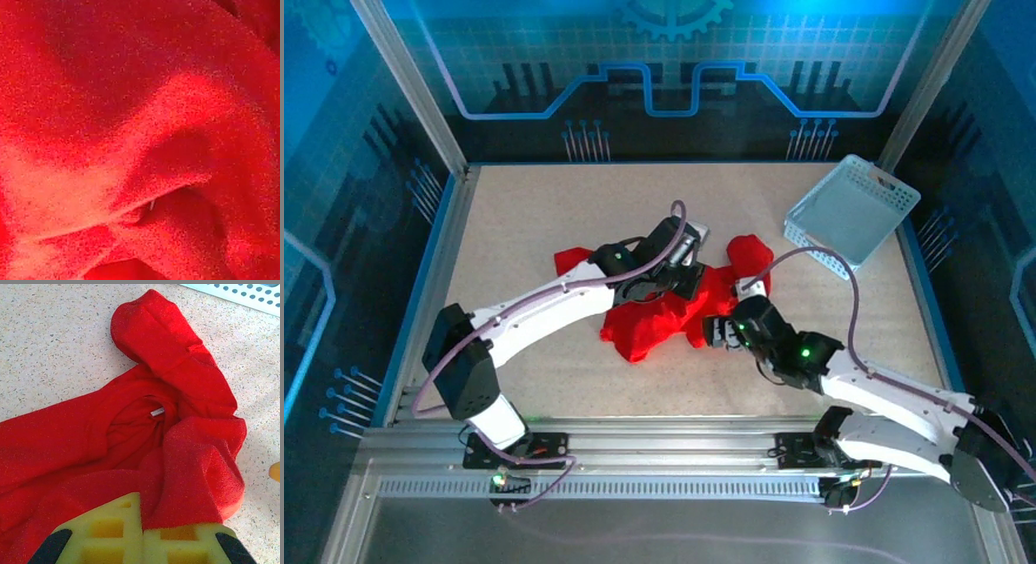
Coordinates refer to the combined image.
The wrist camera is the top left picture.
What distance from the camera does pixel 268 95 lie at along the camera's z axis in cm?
15.0

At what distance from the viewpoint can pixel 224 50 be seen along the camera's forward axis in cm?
14.4

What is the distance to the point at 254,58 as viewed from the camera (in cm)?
14.7

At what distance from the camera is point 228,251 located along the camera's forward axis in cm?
16.7

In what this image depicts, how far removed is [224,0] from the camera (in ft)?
0.688

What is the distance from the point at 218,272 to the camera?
0.162 meters

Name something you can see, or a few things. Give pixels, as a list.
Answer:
- t-shirt [50,43]
